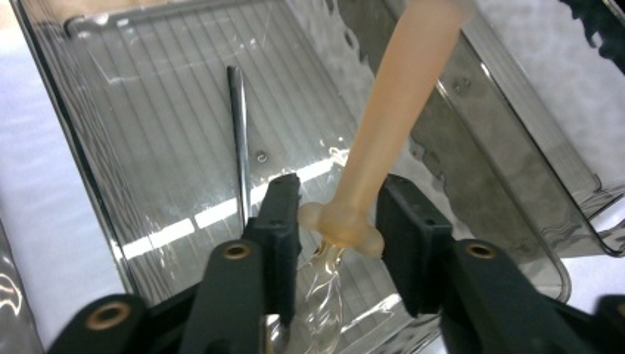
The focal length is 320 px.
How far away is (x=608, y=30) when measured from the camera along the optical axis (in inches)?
9.22

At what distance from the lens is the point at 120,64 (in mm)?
194

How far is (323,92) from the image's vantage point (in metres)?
0.227

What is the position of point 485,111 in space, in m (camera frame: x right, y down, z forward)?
(0.094, -0.036, 0.173)

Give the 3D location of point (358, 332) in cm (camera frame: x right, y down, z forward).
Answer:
(2.6, 8.7, 18.0)

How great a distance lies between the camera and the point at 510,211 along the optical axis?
0.145 meters

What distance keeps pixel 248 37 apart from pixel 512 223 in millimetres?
199

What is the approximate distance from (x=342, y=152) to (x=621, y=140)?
223mm

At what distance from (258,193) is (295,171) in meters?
0.027

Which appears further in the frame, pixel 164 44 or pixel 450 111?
pixel 164 44

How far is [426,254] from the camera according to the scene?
71 mm

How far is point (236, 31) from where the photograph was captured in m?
0.225

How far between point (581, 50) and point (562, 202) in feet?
0.565

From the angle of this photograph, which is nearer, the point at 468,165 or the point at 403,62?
the point at 403,62

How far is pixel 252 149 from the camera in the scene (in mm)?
199

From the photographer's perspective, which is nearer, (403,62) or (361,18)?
(403,62)

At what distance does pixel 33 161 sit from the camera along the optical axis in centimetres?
16.6
